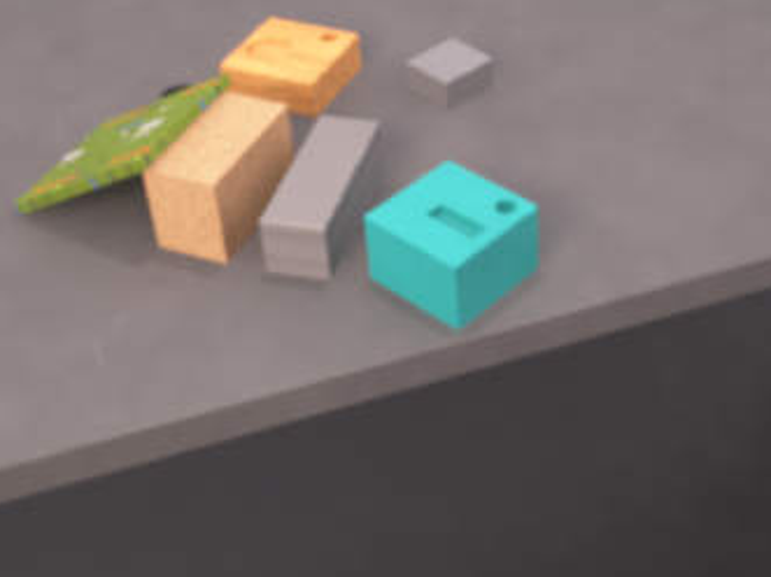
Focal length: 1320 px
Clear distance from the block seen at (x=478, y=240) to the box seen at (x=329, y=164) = 24 mm
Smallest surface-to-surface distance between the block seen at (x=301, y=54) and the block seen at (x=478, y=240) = 164 mm
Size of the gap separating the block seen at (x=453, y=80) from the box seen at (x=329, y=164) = 87 mm
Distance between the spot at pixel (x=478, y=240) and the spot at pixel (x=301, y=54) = 287 mm
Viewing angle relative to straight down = 49 deg
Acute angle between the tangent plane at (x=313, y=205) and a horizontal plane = 0 deg
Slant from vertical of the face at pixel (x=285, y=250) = 0 deg
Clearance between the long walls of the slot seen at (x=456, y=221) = 14 mm
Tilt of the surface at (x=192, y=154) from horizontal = 0 deg
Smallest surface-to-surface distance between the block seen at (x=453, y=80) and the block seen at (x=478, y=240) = 132 mm
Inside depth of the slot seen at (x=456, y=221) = 7 mm
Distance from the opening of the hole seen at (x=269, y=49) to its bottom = 4 mm
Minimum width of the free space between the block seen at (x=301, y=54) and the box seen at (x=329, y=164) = 62 mm
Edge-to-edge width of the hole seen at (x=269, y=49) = 35 mm
